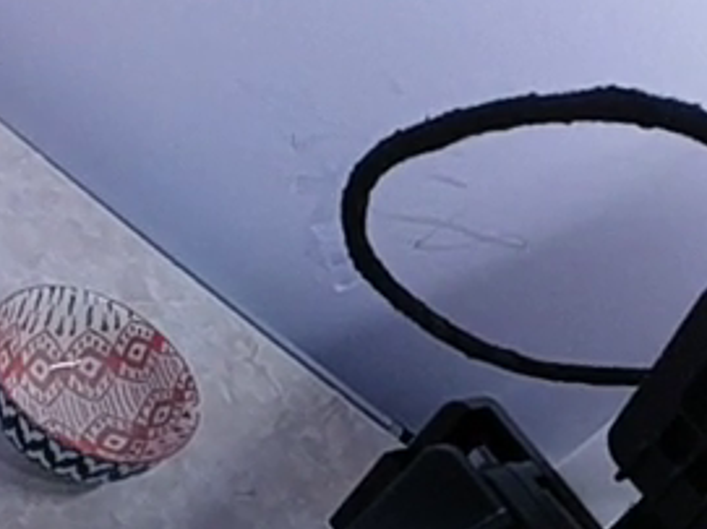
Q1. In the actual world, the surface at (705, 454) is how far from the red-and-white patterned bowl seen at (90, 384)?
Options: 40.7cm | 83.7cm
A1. 40.7cm

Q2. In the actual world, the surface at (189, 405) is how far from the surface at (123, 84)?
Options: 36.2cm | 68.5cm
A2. 36.2cm

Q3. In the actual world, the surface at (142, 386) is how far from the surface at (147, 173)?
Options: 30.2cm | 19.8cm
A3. 30.2cm

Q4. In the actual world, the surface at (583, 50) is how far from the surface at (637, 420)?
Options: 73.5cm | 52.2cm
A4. 52.2cm

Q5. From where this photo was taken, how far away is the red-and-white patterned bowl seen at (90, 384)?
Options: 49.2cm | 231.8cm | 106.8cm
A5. 49.2cm

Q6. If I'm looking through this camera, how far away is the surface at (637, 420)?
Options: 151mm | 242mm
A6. 151mm

